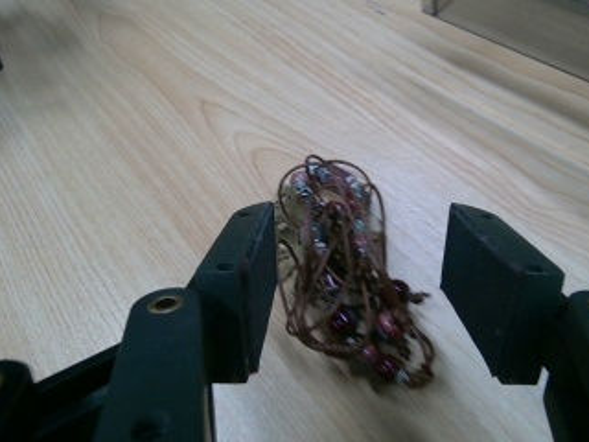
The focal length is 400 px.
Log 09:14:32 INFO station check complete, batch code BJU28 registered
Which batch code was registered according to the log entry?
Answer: The registered batch code is BJU28.
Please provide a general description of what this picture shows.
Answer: The picture shows a tangled bundle of brown cord with dark red and pale beads lying on a light wood-grain surface between two black gripper fingers.
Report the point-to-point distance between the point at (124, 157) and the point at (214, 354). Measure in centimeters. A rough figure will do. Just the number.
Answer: 14
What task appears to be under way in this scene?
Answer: Apparently grasping a beaded cord item
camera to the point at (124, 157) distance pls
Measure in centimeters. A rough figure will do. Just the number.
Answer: 19
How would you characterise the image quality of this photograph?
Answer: Slightly soft and grainy
